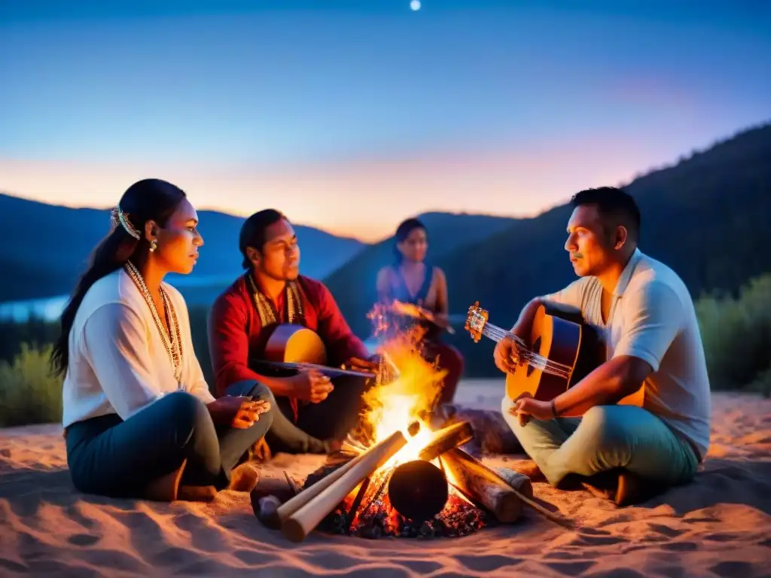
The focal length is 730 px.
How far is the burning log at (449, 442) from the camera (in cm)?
389.8
